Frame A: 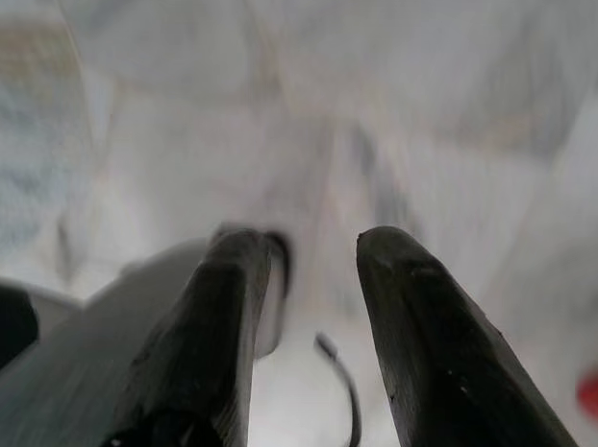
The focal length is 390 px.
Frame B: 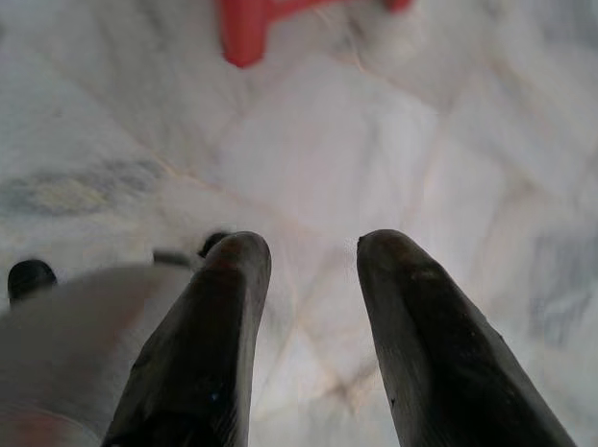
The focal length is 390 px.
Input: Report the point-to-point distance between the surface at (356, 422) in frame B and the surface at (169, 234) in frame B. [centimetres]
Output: 46.2
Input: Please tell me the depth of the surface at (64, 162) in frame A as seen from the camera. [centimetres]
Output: 67.4
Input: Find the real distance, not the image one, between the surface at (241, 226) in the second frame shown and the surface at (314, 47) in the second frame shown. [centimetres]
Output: 32.8
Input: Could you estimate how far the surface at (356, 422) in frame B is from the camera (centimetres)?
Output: 68.2
